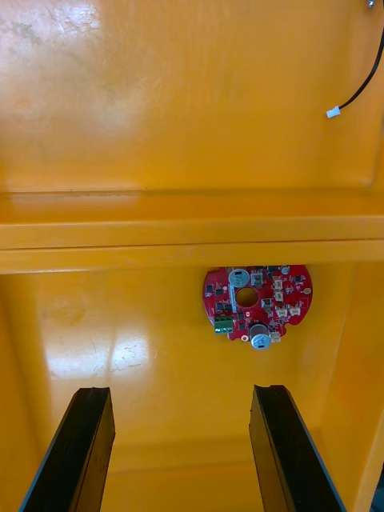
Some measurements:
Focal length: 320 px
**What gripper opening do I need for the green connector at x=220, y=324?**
~15 mm

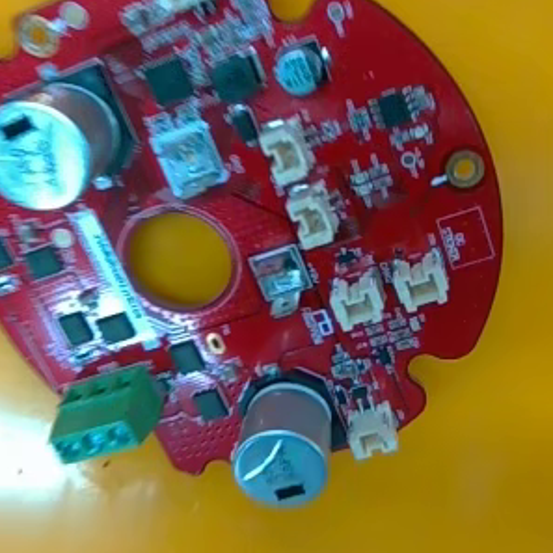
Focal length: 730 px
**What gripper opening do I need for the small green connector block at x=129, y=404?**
~20 mm

